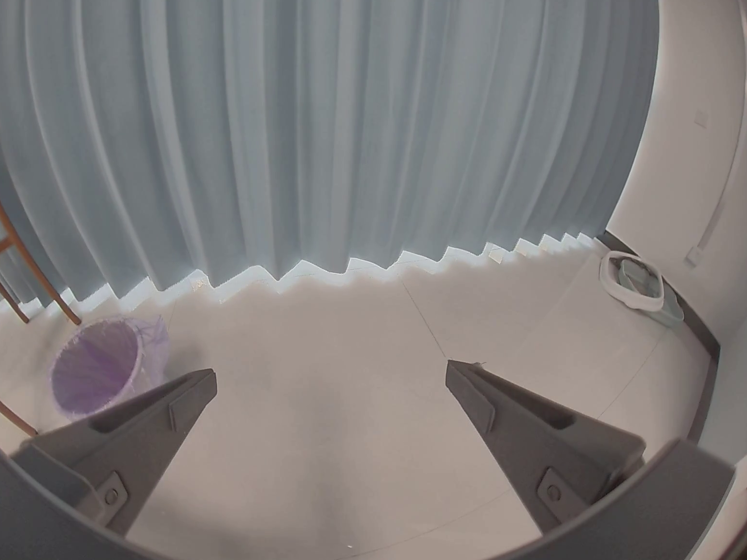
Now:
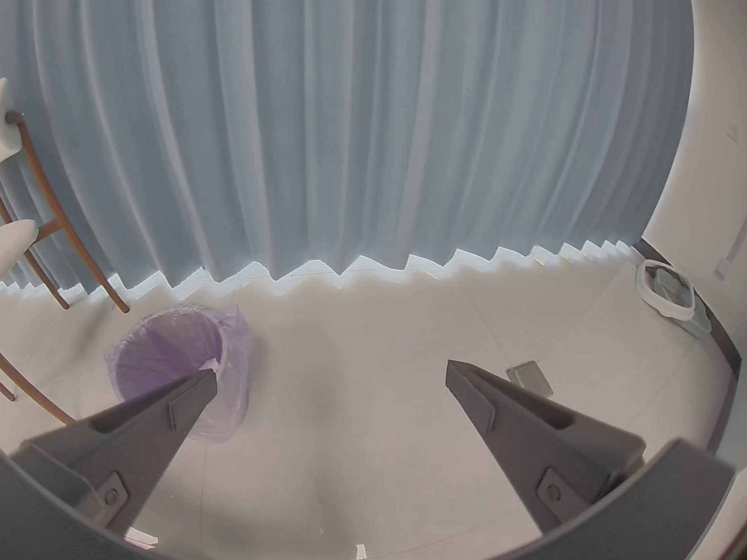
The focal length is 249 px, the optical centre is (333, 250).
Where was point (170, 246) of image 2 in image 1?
[113, 259]
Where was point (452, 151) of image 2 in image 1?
[382, 150]
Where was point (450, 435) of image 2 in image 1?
[381, 442]
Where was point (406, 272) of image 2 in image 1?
[348, 275]
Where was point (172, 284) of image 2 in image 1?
[119, 295]
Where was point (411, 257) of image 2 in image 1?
[354, 259]
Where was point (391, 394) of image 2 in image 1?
[321, 401]
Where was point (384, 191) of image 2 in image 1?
[314, 195]
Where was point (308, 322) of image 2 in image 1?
[244, 330]
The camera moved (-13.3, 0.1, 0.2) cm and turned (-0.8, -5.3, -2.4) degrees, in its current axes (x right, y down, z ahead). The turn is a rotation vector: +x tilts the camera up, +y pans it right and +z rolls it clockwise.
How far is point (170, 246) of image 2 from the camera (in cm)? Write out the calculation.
Match in image 1: (113, 259)
Lens distortion: too large to triangulate
Estimated depth ≈ 71.7 cm
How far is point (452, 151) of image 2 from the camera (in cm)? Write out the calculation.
Match in image 1: (382, 150)
Lens distortion: too large to triangulate
Estimated depth ≈ 64.6 cm
